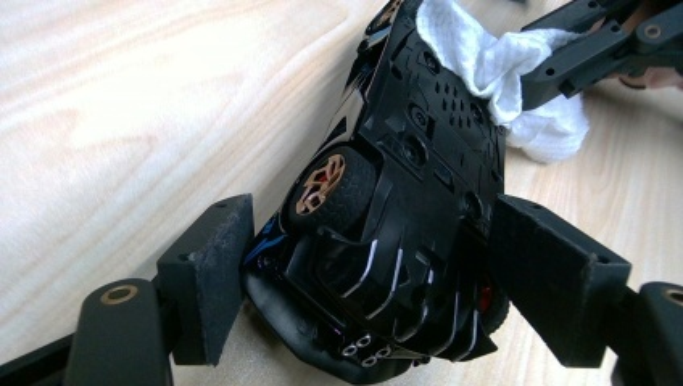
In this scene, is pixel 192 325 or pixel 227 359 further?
pixel 227 359

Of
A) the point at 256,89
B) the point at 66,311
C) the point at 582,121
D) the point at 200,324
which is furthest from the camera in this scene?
the point at 582,121

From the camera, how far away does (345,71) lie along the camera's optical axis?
0.159m

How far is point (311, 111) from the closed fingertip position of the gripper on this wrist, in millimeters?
54

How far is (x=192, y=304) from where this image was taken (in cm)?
6.3

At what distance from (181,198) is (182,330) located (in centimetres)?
5.5

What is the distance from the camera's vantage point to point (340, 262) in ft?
0.227

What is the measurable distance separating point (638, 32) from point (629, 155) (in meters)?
0.125

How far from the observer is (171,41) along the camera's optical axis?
132 mm

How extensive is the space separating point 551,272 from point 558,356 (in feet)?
0.055

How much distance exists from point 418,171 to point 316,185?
1.02 inches

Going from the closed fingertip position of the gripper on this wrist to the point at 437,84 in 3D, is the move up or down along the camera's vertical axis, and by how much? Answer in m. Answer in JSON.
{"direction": "up", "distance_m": 0.041}

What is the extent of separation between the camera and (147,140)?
11.3 centimetres

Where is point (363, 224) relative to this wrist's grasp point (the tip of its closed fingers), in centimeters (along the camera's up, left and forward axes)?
(0.1, 0.5, -4.2)

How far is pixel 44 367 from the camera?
0.055 m

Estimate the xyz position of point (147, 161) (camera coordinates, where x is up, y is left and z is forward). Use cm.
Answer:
(1.0, 6.2, 11.0)

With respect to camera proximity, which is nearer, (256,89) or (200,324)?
(200,324)

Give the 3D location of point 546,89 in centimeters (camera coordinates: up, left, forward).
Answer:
(4.0, -7.8, 13.2)

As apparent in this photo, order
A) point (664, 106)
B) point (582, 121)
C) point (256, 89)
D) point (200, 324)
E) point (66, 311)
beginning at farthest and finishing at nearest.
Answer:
point (664, 106) → point (582, 121) → point (256, 89) → point (66, 311) → point (200, 324)

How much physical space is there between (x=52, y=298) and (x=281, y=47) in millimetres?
119

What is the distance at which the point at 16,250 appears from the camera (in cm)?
8.9

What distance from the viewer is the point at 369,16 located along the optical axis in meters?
0.181

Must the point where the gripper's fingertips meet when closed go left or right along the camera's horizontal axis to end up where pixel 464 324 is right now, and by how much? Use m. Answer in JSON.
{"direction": "right", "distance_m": 0.018}

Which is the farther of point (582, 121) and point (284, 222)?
point (582, 121)

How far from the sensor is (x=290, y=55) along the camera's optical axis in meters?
0.151

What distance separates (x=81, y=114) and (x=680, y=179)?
32.8 centimetres

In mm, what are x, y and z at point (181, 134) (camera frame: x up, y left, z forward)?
(20, 54, 118)
